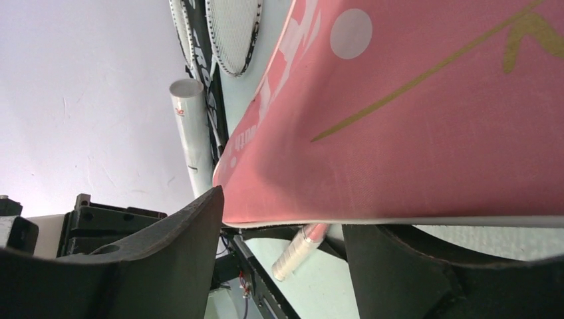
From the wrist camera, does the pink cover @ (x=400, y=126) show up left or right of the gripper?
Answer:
right
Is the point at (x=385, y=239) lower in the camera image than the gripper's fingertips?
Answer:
yes
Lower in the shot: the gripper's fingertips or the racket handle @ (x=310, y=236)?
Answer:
the racket handle @ (x=310, y=236)
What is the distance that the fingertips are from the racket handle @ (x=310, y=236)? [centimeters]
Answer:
18.4
